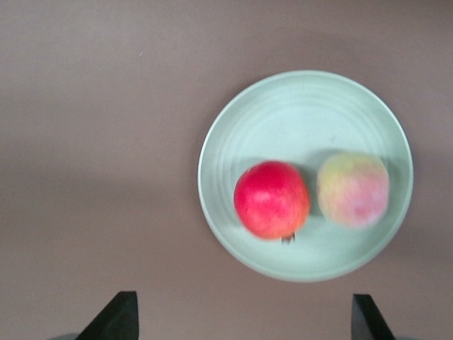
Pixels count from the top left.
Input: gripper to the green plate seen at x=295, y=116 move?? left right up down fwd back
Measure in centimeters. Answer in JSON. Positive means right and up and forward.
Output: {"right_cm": 3.8, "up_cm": 8.9, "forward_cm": 23.4}
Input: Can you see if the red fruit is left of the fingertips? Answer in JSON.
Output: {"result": false}
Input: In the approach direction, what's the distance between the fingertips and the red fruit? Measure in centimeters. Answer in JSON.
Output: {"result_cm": 17.1}
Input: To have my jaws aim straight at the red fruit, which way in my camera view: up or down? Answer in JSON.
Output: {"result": "up"}
